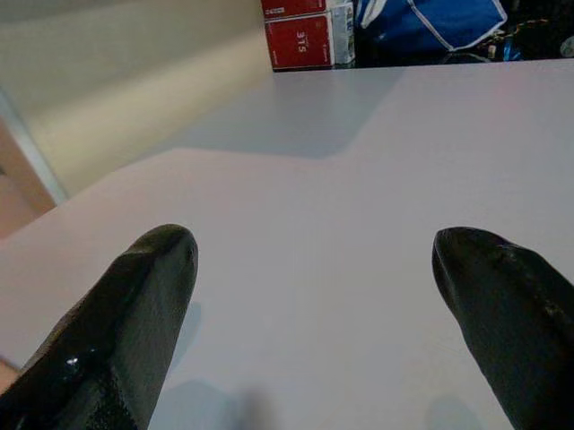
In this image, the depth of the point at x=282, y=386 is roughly 0.180 meters.
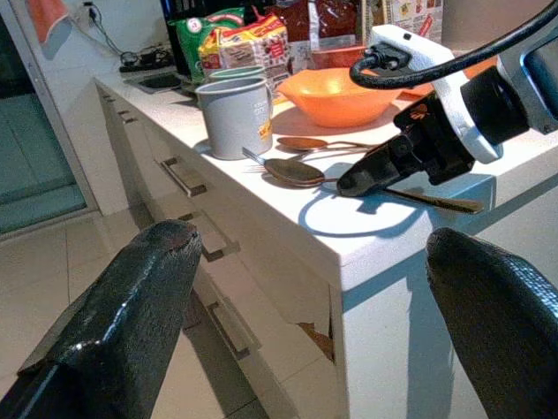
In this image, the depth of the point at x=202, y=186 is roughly 0.543 meters.
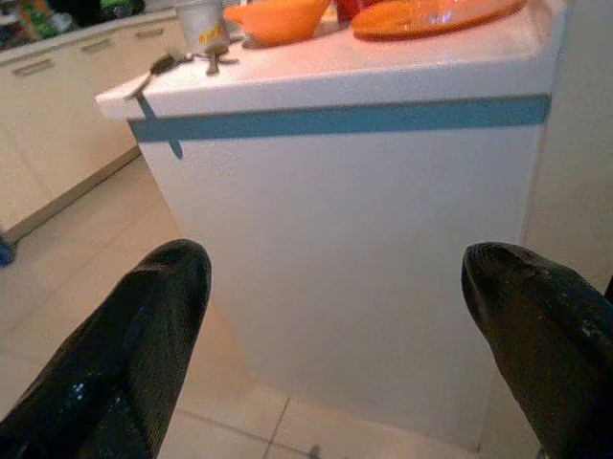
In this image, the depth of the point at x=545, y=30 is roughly 0.325 meters.
